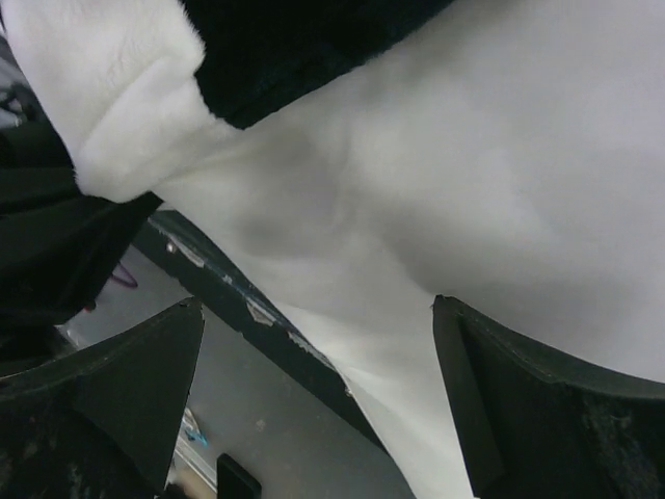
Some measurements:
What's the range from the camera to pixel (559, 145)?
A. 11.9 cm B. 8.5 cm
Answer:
A
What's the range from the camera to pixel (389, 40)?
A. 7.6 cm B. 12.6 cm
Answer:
B
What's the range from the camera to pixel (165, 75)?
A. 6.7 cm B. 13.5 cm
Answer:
B
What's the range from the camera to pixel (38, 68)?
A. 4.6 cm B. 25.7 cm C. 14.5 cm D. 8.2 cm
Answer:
C
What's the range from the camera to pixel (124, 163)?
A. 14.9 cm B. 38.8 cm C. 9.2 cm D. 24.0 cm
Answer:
A
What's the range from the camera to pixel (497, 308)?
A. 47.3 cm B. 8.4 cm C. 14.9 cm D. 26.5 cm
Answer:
C
